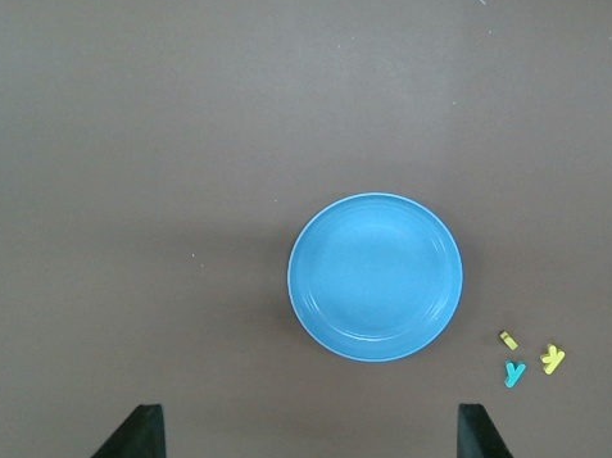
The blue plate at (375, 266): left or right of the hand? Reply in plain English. For alignment with the blue plate, the direction of travel is right.
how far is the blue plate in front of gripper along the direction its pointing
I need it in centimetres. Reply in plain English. The fingertips would draw even with the blue plate after a forward move of 41.6 centimeters.
